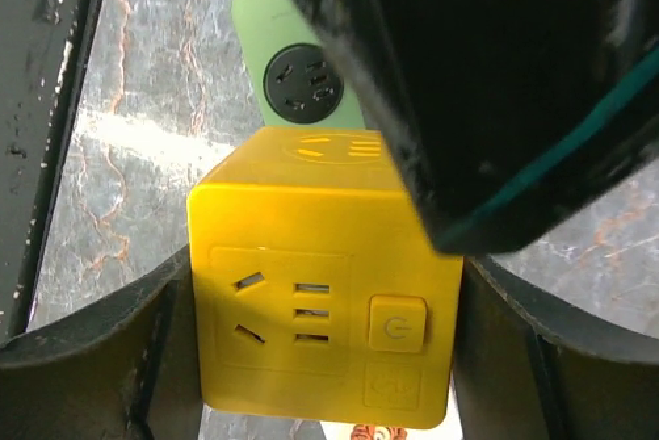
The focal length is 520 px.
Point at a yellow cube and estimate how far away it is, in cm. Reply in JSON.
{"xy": [328, 296], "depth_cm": 10.8}
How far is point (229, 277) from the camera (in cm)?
11.0
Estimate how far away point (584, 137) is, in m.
0.05
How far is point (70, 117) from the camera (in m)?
0.26
